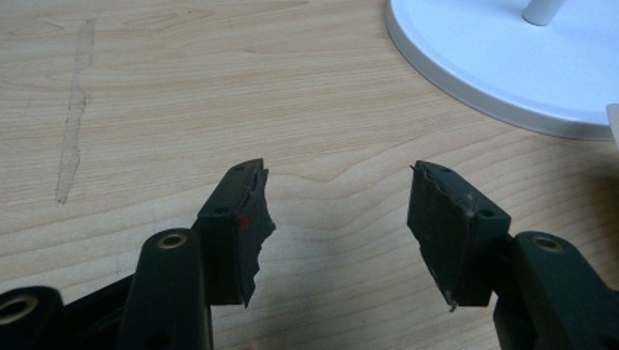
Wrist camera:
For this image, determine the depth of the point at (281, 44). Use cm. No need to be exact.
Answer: It's about 21 centimeters away.
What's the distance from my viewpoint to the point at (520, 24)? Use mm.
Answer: 222 millimeters, roughly.
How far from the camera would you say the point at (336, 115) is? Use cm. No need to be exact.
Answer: Approximately 18 centimeters.
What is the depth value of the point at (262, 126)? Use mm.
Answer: 174 millimeters.
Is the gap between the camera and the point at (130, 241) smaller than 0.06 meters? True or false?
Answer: False.
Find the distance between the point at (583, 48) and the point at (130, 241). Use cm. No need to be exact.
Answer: Around 29 centimeters.
